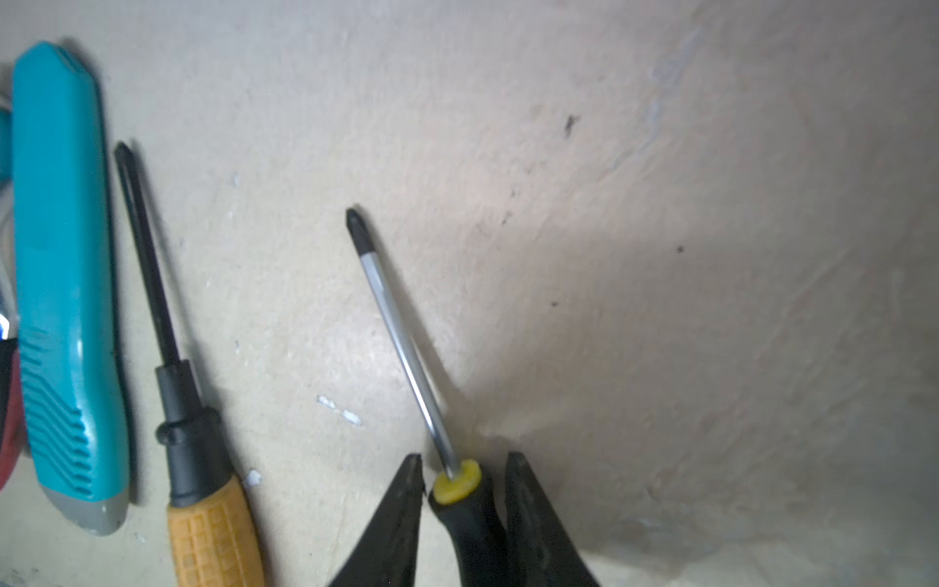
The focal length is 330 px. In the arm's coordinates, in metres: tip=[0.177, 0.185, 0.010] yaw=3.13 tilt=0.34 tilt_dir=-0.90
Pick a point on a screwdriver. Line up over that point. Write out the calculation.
Screwdriver: pixel (213, 539)
Where the gripper would land: (460, 478)
Gap right in the image ≈ -0.080 m
Gap up in the image ≈ -0.027 m
Image right, in the arm's axes = (cos(yaw), sin(yaw)) = (cos(3.13), sin(3.13)) = (-1.000, 0.012)
Image up, in the arm's axes = (-sin(yaw), cos(yaw)) = (-0.012, -1.000)
Move = gap right × image right + gap up × image up = -0.080 × (-1.000, 0.012) + (-0.027) × (-0.012, -1.000) = (0.080, 0.026) m
Target = tip + move = (0.177, 0.185) + (0.080, 0.026) = (0.257, 0.211) m
Length of the move = √(0.080² + 0.026²) = 0.084 m
Lined up before moving (within 0.02 m)? 0.084 ≥ 0.02, so no
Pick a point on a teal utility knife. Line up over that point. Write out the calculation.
Teal utility knife: pixel (73, 400)
Where the gripper would land: (460, 478)
Gap right in the image ≈ -0.133 m
Gap up in the image ≈ 0.011 m
Image right, in the arm's axes = (cos(yaw), sin(yaw)) = (cos(3.13), sin(3.13)) = (-1.000, 0.012)
Image up, in the arm's axes = (-sin(yaw), cos(yaw)) = (-0.012, -1.000)
Move = gap right × image right + gap up × image up = -0.133 × (-1.000, 0.012) + 0.011 × (-0.012, -1.000) = (0.133, -0.013) m
Target = tip + move = (0.177, 0.185) + (0.133, -0.013) = (0.310, 0.172) m
Length of the move = √(0.133² + (-0.013)²) = 0.134 m
Lined up before moving (within 0.02 m)? 0.134 ≥ 0.02, so no
